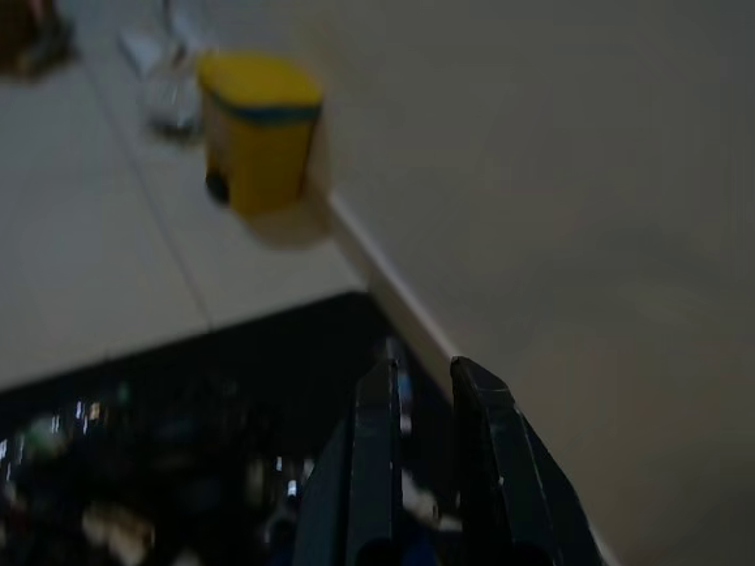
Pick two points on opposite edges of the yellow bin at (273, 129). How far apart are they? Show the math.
True size ≈ 23.8 cm
Edge pixels: (206, 137), (311, 126)
Size in pixels = √((311 − 206)² + (137 − 126)²) = 106 px
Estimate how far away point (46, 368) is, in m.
0.85
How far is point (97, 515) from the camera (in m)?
0.68
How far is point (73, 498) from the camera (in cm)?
68.7
